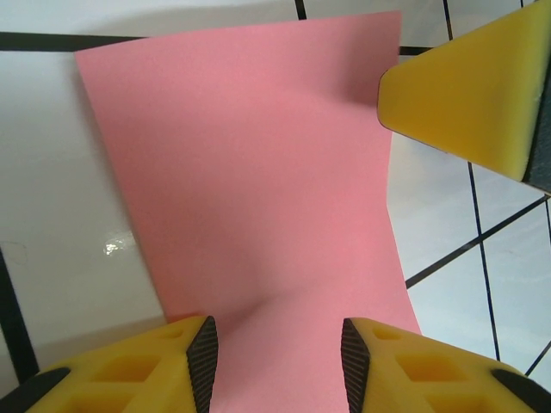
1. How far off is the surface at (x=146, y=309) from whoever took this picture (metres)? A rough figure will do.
0.09 m
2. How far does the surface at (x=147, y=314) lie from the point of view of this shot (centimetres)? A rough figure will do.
9 cm
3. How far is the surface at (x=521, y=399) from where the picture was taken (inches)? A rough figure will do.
2 in
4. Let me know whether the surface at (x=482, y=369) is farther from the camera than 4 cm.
yes
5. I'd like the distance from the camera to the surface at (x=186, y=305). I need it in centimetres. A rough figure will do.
9 cm
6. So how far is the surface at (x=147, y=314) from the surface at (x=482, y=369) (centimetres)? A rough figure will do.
8 cm
